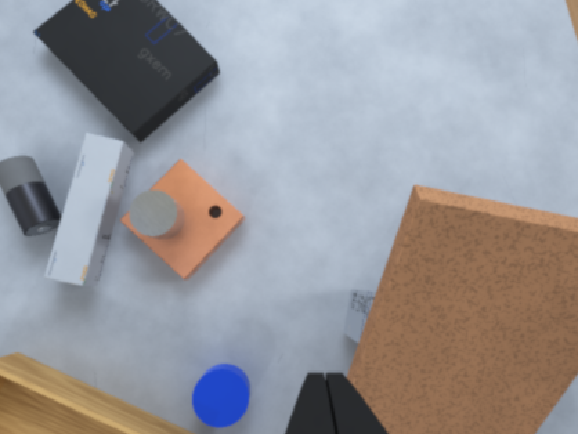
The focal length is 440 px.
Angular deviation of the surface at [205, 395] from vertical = 90°
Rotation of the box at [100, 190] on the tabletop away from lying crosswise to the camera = 77°
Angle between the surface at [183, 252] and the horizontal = 0°
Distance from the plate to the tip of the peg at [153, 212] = 2.5 cm
